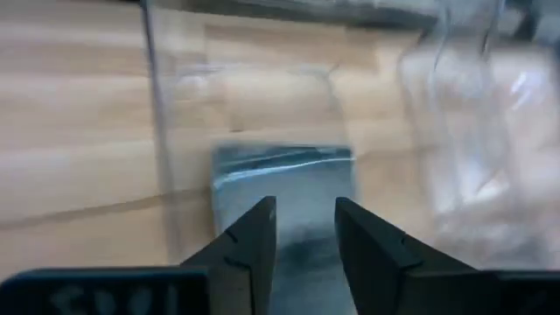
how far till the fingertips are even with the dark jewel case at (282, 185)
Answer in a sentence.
The approach-axis offset between the TCP and the dark jewel case at (282, 185) is 9.9 centimetres.
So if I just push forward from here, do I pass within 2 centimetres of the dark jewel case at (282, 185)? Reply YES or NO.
NO
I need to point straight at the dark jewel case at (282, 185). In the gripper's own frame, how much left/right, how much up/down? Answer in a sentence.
To center the dark jewel case at (282, 185) on the tool axis, the gripper moves 1.1 centimetres left and 3.6 centimetres down.
